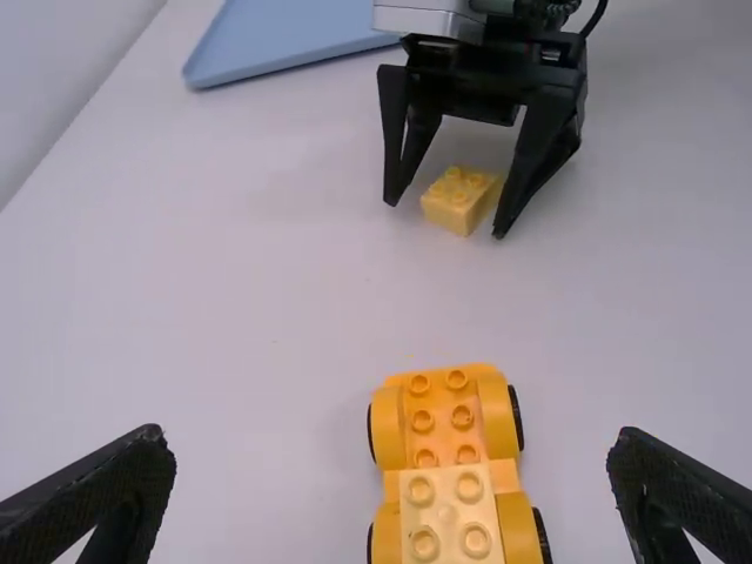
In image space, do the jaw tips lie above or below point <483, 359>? below
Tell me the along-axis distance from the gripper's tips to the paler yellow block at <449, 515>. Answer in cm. about 3.0cm
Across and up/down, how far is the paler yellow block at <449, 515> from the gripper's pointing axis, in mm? right: 20mm, down: 58mm
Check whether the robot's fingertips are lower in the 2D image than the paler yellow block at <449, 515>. no
